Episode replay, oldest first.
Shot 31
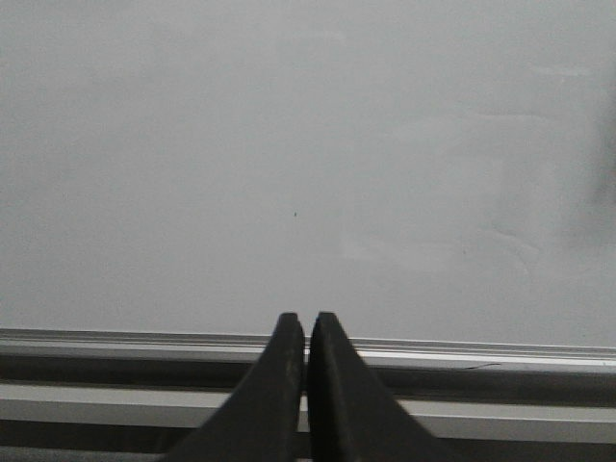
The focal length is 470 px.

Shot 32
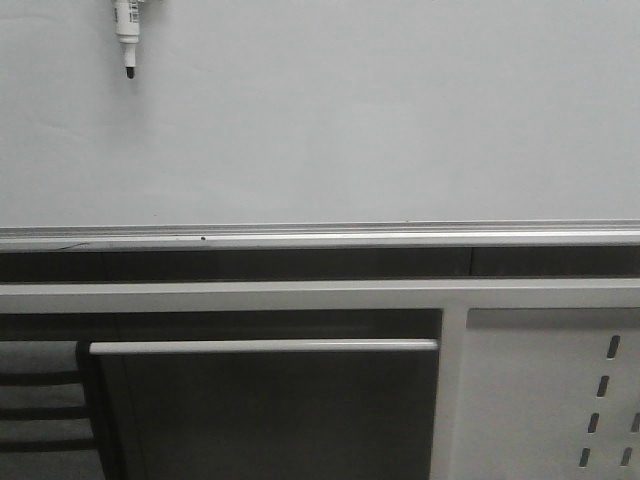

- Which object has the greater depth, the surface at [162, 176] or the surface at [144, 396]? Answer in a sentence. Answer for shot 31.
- The surface at [144, 396] is further.
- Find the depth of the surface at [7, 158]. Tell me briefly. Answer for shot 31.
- 27.3 cm or so.
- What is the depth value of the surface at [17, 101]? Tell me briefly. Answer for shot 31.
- Looks like 26.2 cm.
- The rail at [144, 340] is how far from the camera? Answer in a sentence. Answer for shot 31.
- It's roughly 31.5 cm from the lens.
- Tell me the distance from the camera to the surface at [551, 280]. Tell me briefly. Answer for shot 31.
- Close to 28.8 cm.
